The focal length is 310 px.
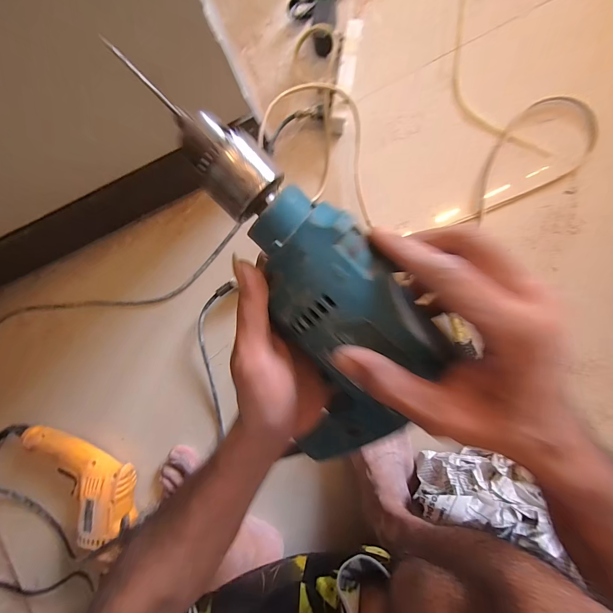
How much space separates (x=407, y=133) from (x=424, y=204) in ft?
0.387

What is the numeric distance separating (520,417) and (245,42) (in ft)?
2.066

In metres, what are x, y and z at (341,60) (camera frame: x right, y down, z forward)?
(0.052, -0.362, 0.450)

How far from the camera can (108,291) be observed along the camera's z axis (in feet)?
1.760

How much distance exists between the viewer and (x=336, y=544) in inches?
19.30

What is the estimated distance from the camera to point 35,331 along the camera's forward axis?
56.4 centimetres

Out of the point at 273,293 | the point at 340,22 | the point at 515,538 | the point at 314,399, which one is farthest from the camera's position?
the point at 340,22

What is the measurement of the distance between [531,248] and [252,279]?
0.485 metres

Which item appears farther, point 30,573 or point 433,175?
point 30,573

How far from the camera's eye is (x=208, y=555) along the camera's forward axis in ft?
0.883

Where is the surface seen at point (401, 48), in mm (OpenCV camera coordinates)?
(151, -411, 487)

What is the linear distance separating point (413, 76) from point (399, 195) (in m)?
0.191

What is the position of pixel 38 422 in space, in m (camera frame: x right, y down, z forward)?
(-0.509, 0.220, 0.581)

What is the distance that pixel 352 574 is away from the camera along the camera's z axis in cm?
28.8

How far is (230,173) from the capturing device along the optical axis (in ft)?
0.557

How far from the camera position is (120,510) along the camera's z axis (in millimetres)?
497

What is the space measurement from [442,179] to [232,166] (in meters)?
0.426

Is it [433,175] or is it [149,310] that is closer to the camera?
[433,175]

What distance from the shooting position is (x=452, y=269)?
0.152 metres

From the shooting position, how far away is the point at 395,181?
497 millimetres

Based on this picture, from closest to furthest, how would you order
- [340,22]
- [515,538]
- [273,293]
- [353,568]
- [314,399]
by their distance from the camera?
[273,293]
[314,399]
[353,568]
[515,538]
[340,22]

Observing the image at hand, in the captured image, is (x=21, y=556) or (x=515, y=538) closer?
(x=515, y=538)

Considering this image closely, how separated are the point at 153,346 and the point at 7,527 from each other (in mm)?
435
